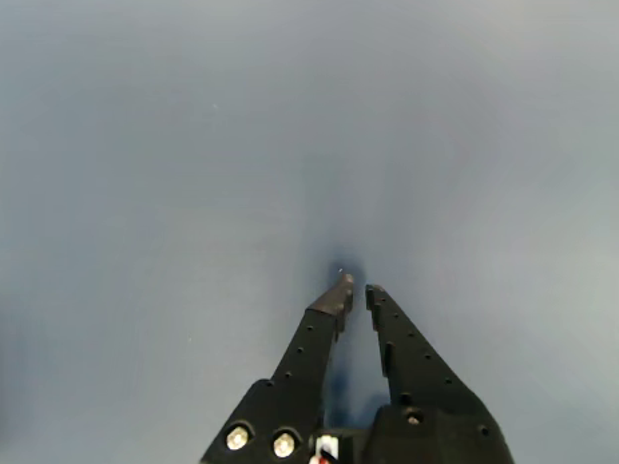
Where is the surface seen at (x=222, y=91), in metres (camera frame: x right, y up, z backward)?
(-0.039, 0.064, -0.152)

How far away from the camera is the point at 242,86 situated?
5.94 inches

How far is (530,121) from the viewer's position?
0.143 meters

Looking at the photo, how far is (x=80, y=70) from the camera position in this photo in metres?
0.155

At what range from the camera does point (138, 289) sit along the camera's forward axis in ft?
0.542

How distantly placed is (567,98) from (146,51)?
196mm

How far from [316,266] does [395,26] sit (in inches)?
4.63

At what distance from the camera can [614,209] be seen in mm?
146

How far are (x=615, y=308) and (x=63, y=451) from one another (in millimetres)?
282

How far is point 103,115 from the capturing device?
15.7 cm

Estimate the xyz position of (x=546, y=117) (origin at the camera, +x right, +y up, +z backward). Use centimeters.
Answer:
(11.3, 5.4, -14.3)

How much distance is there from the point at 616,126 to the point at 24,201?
28.1cm

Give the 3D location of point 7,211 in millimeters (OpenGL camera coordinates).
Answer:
(-138, 10, -165)

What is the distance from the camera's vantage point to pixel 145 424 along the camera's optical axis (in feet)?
0.570

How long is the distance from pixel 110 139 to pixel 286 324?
11.7cm

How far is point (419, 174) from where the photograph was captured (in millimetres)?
150

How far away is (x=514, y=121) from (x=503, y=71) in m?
0.024

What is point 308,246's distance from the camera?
0.516ft
